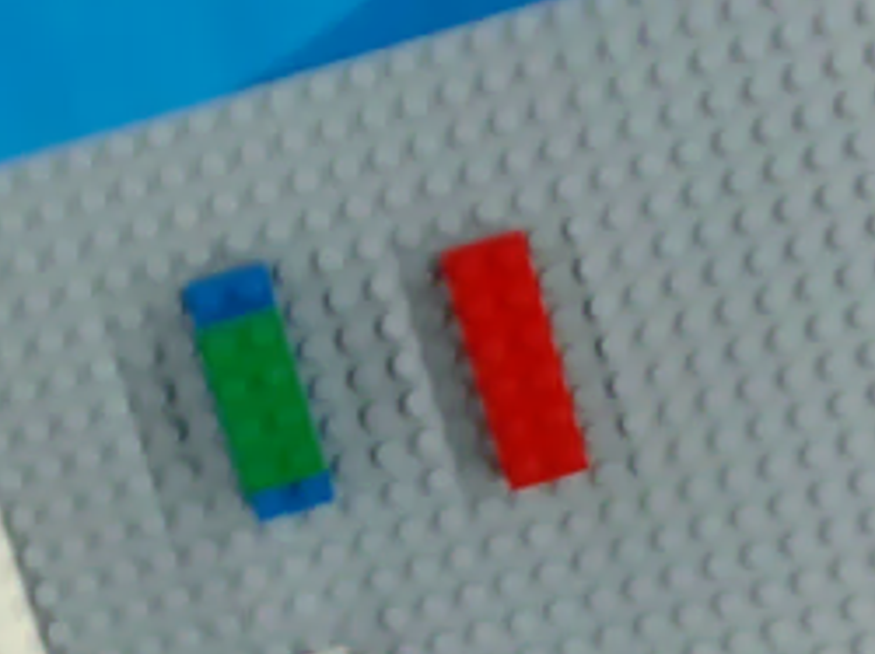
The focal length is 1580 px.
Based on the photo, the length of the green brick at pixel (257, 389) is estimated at 3 centimeters.
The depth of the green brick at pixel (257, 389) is 29 centimeters.
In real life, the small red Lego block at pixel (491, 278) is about 5 centimeters long.
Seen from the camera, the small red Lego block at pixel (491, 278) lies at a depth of 30 centimeters.
